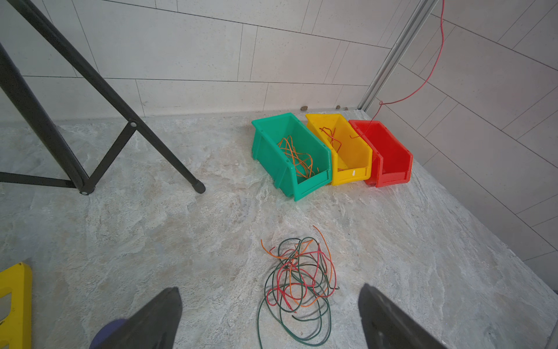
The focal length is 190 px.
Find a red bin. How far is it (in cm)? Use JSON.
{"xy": [392, 158], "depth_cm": 53.2}
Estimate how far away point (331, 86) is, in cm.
67.3
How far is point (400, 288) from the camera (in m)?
0.355
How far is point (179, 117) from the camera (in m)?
0.482
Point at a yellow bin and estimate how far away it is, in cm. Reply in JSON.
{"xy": [340, 127], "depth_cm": 53.2}
